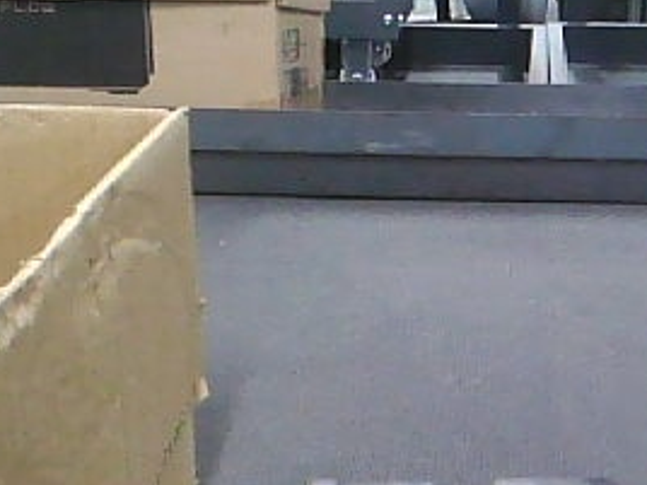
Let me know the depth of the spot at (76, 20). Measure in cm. 104.0cm.
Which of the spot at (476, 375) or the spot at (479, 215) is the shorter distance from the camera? Going with the spot at (476, 375).
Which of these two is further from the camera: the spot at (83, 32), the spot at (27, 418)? The spot at (83, 32) lies farther out.
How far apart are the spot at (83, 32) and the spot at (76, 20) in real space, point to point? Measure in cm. Somewhere around 1.1cm.
